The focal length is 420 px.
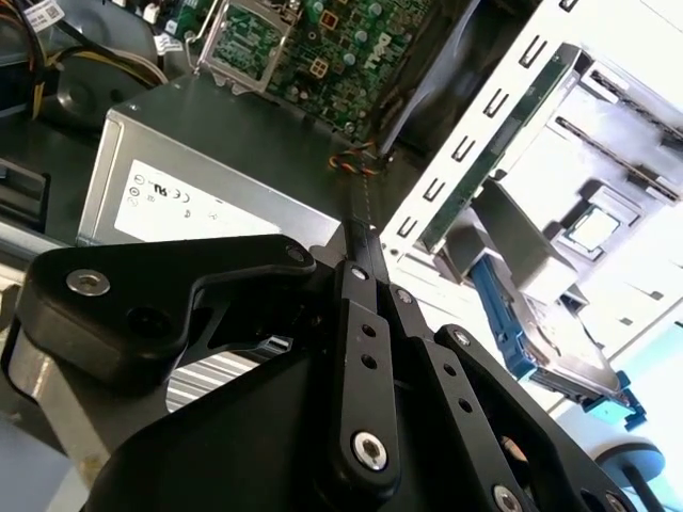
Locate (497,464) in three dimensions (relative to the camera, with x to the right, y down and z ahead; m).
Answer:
(0.026, 0.035, 0.070)

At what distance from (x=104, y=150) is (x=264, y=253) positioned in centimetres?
14.4

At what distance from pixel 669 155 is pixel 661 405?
1866 mm

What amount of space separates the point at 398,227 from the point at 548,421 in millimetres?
123

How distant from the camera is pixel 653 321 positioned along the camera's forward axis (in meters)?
0.454

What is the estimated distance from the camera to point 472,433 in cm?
7.4

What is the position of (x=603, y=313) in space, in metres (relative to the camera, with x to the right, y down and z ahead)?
(0.281, 0.062, 0.448)

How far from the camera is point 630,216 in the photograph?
1.213 ft

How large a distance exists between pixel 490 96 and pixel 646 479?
256.9 cm

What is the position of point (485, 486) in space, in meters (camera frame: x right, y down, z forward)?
(0.022, 0.035, 0.063)

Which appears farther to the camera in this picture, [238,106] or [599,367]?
[599,367]

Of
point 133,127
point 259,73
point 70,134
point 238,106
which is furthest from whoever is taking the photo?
point 70,134

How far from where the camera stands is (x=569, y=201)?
0.371m

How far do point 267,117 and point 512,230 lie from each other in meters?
0.191

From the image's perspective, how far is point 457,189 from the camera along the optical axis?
30.6 centimetres

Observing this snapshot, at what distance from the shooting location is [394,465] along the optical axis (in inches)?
2.42

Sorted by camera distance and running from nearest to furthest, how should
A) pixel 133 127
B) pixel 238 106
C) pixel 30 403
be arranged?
pixel 30 403 < pixel 133 127 < pixel 238 106

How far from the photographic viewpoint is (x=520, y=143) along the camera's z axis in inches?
10.82

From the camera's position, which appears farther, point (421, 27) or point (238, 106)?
point (238, 106)

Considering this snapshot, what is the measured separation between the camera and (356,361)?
8.0cm

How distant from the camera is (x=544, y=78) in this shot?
10.40 inches

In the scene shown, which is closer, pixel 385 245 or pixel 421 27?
pixel 385 245

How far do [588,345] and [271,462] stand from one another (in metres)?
0.348
